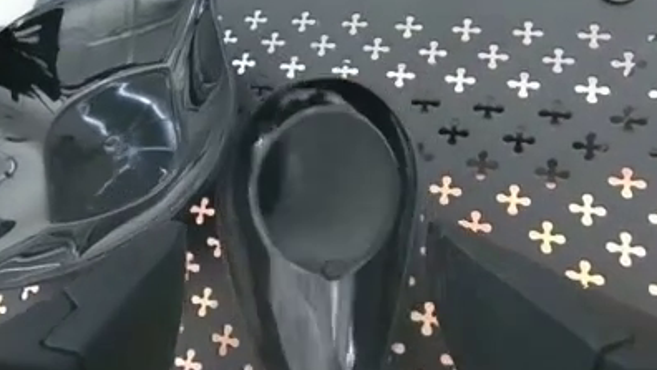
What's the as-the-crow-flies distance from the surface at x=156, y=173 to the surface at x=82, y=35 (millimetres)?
49 mm or so.
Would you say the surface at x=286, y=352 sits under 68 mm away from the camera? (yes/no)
No.
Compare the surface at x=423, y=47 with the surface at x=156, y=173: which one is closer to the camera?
The surface at x=156, y=173 sits closer.
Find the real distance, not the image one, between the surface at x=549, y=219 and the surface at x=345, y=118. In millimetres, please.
54 mm or so.
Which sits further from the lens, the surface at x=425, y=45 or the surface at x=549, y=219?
The surface at x=425, y=45 is deeper.
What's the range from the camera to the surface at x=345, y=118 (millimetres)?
Close to 138 mm.
